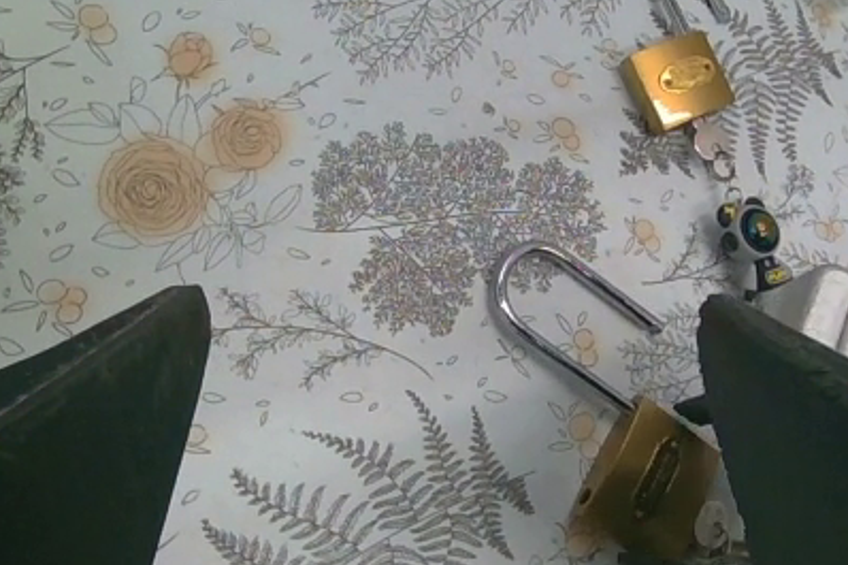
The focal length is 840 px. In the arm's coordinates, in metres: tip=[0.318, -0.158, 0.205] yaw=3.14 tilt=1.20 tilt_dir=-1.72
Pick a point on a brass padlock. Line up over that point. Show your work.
Brass padlock: pixel (676, 79)
Going straight down, the gripper lands at: (278, 390)
Gap right in the image ≈ 0.171 m
Gap up in the image ≈ 0.146 m
Image right, in the arm's axes = (cos(yaw), sin(yaw)) = (cos(3.14), sin(3.14)) = (-1.000, 0.002)
Image up, in the arm's axes = (-sin(yaw), cos(yaw)) = (-0.002, -1.000)
Move = gap right * image right + gap up * image up = 0.171 * (-1.000, 0.002) + 0.146 * (-0.002, -1.000) = (-0.171, -0.146) m
Goal = tip + move = (0.318, -0.158) + (-0.171, -0.146) = (0.147, -0.304) m
Length of the move = sqrt((-0.171)^2 + (-0.146)^2) = 0.225 m
Lined up before moving (within 0.02 m)? 0.225 >= 0.02, so no
